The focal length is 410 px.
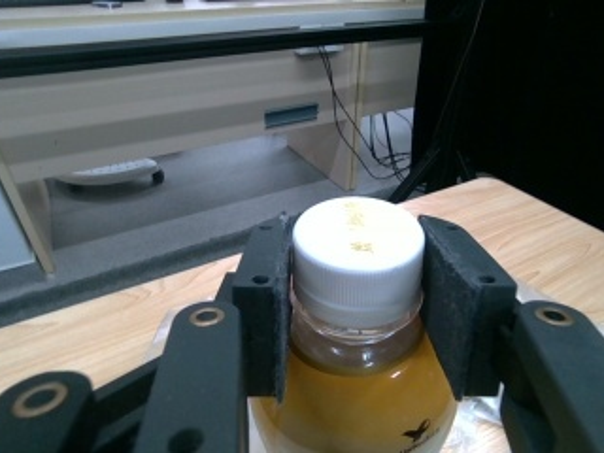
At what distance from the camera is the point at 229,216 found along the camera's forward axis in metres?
1.626

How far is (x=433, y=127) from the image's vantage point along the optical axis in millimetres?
1435

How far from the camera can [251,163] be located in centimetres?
201.4

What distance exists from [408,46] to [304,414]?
1.707 meters

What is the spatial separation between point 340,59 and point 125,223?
101.3cm

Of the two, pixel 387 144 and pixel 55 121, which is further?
pixel 387 144

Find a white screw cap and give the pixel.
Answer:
(359, 255)

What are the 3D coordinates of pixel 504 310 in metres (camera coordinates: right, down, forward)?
(0.035, 0.015, 0.070)

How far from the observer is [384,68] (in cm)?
156.7

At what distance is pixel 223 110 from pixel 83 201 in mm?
797

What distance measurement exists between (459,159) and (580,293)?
1.140 m

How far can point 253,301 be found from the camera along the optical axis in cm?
7.2

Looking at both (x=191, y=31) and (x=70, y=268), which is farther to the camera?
(x=70, y=268)

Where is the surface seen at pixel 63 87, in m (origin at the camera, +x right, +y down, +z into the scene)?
(-0.647, -0.376, 1.120)

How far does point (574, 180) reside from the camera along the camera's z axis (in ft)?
4.273

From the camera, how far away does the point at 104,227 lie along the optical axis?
5.131 feet

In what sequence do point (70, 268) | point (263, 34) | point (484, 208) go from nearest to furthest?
point (484, 208)
point (263, 34)
point (70, 268)

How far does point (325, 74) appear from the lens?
146.5 cm
